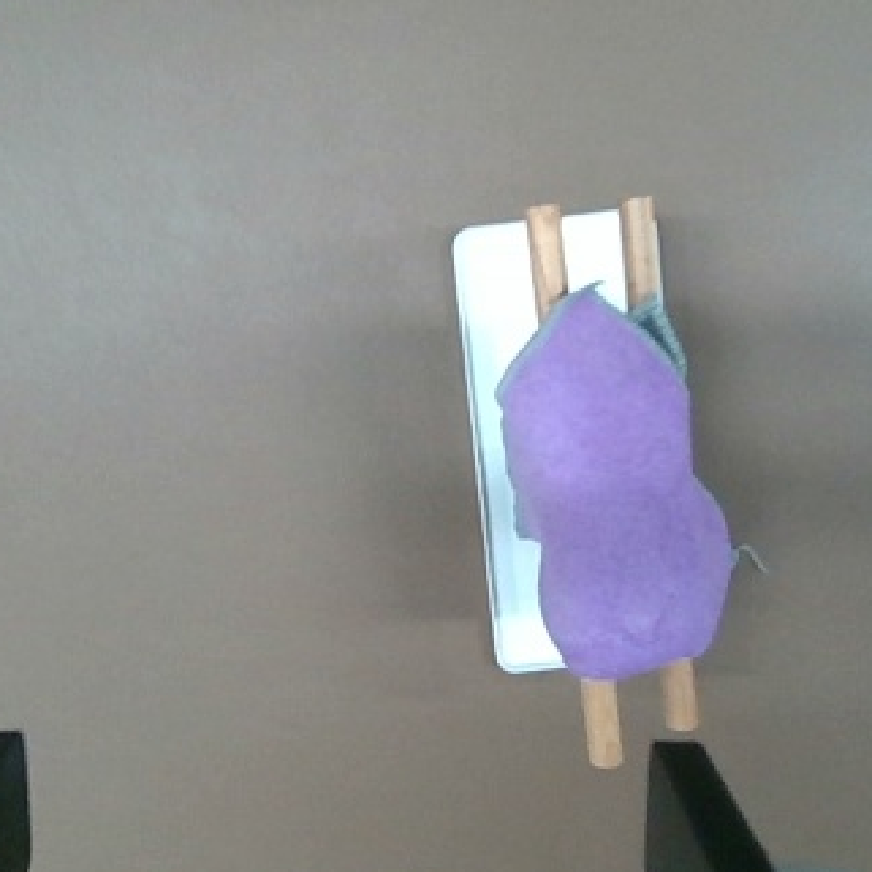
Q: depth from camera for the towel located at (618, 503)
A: Roughly 442 mm
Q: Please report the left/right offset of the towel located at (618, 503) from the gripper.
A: Right 98 mm
